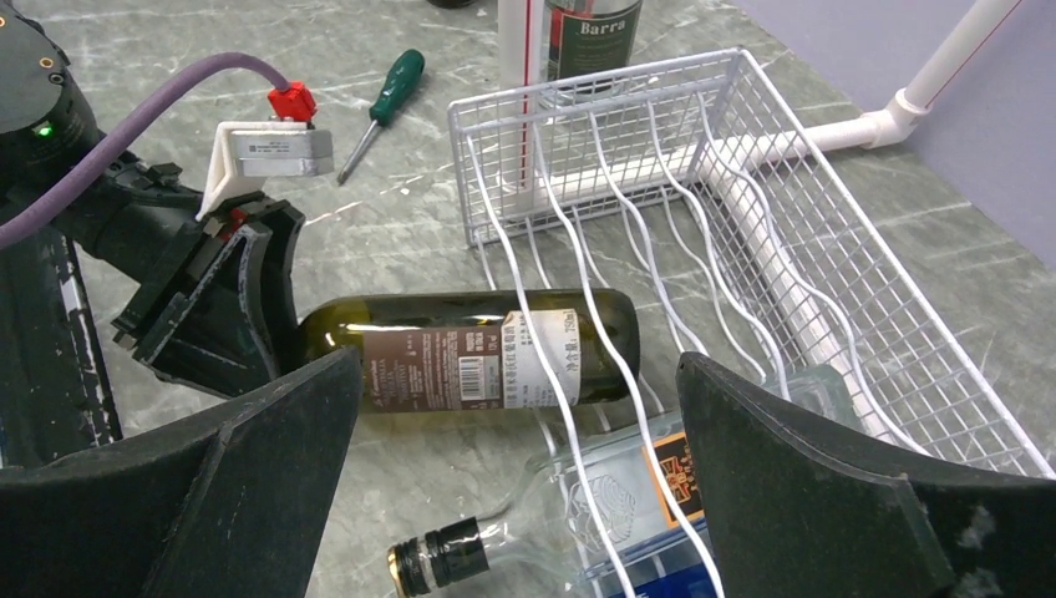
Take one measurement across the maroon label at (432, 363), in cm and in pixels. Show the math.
Real size: about 4.9 cm
Endpoints: (431, 329), (435, 410)
Size in the image = sqrt((435 - 431)^2 + (410 - 329)^2) = 81 px
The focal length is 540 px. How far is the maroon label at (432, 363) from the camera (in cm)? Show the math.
Distance = focal length * real size / size in the image = 540 * 4.9 / 81 = 32.7 cm
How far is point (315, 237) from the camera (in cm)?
44.7
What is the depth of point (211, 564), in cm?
8.3
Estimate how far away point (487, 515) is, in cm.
30.5
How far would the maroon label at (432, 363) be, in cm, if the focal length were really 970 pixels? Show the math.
Distance = focal length * real size / size in the image = 970 * 4.9 / 81 = 58.7 cm
